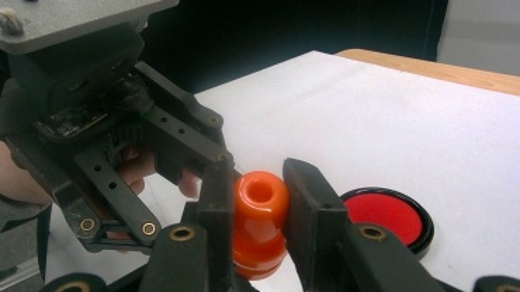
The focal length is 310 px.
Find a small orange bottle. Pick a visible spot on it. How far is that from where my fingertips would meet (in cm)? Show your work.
Where the fingertips would meet: at (255, 185), depth ≈ 11.2 cm
Small orange bottle: at (262, 201), depth ≈ 9.4 cm
Ahead = object depth − fingertip depth = 9.4 − 11.2 = -1.8 cm
Right of the fingertips ≈ 0.1 cm
Down from the fingertips ≈ 0.4 cm
Total distance = √(ahead² + right² + down²) = √((-1.8)² + 0.1² + 0.4²) = 1.8 cm
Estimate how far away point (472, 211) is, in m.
0.22
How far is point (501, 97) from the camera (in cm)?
33.6
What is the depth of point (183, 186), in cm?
16.7
